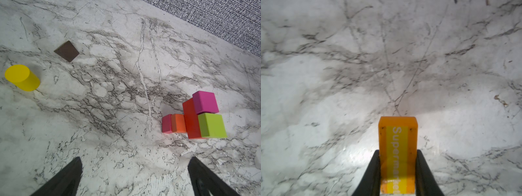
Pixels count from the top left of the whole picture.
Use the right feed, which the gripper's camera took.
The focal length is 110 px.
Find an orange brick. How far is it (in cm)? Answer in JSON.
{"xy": [397, 135], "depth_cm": 7.4}
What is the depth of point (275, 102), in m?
0.129
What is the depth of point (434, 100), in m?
0.122
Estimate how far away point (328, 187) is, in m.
0.148
